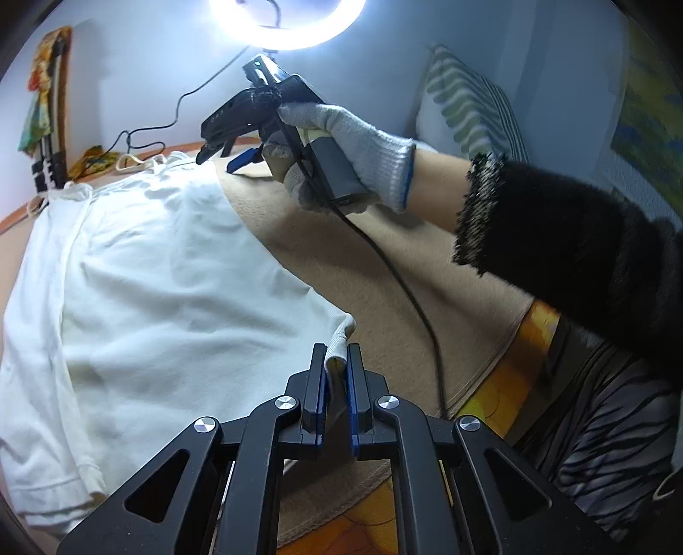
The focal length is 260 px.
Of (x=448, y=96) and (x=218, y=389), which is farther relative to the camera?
(x=448, y=96)

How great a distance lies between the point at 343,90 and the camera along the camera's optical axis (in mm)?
460

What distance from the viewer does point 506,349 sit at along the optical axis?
0.565 feet

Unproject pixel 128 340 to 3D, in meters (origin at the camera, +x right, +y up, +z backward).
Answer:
(-0.116, -0.032, -0.110)

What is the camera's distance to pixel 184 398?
101mm

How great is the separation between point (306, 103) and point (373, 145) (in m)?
0.056

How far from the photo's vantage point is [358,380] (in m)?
0.090

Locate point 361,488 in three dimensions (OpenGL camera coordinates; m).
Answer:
(0.011, -0.094, -0.092)

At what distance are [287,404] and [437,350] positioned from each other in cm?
12.0

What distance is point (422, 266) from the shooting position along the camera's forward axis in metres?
0.228

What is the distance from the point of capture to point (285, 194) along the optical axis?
272 mm

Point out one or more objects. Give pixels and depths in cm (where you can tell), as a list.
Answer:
- tan blanket (384, 273): 20.9 cm
- ring light (290, 21)

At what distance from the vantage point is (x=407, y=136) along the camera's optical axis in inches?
25.42

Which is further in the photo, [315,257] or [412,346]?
[315,257]

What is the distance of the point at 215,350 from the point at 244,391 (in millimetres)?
27

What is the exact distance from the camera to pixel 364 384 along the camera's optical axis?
8.8 cm

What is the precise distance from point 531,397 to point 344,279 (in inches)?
6.78

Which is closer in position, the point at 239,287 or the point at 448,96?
the point at 239,287
